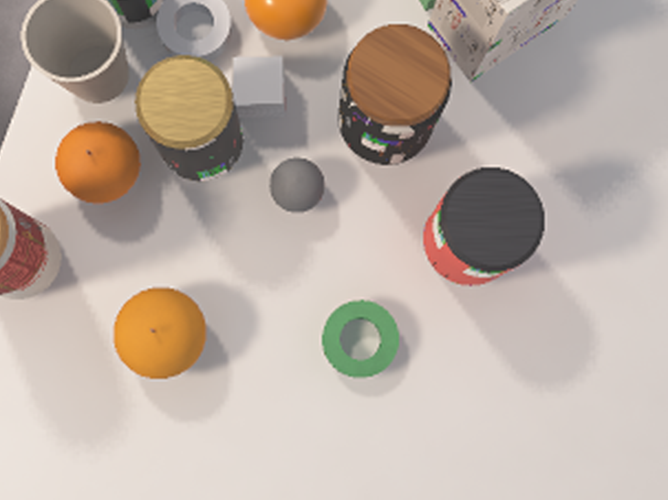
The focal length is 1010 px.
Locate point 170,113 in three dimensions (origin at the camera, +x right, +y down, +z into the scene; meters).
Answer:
(-0.110, -0.093, 0.683)

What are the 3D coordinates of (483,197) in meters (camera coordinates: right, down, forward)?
(0.104, -0.037, 0.694)

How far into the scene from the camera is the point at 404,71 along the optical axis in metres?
0.68

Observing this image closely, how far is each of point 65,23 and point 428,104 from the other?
11.30 inches

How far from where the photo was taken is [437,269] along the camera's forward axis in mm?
785

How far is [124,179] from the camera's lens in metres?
0.76

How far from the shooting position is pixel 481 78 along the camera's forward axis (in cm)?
81.9

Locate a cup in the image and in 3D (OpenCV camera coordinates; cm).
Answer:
(78, 45), at (-20.1, -16.2, 79.7)

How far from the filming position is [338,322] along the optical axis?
0.77m

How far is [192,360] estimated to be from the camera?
744 millimetres

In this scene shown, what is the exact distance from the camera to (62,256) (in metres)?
0.79

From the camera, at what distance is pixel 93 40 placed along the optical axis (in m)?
0.80
